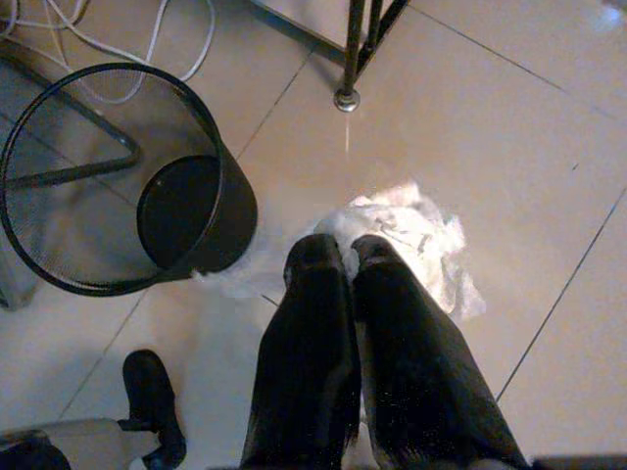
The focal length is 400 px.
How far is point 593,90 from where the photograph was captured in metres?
0.677

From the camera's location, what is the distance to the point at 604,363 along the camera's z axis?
24.31 inches

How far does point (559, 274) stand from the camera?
2.114 ft

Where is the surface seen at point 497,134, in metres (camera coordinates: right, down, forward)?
(0.320, -0.169, 0.683)

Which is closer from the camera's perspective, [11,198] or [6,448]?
[6,448]

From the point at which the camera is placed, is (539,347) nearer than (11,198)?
No

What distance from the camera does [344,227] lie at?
101 millimetres

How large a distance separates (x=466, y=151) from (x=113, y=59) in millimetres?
683

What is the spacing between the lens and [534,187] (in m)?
0.668

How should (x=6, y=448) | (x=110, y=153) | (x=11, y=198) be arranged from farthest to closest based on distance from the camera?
(x=110, y=153)
(x=11, y=198)
(x=6, y=448)

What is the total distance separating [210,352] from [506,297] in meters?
0.501

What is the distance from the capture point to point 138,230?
0.699 m

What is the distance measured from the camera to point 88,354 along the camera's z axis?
2.207ft

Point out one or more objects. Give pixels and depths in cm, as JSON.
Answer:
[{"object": "crumpled white paper", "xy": [424, 239], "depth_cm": 11.8}, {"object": "bin", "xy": [211, 223], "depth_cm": 42.8}]

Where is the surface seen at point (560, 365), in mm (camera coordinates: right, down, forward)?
(395, 215, 623)

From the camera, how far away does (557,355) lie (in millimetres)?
626

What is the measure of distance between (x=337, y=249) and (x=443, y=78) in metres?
0.711

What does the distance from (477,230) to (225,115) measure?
0.490 m
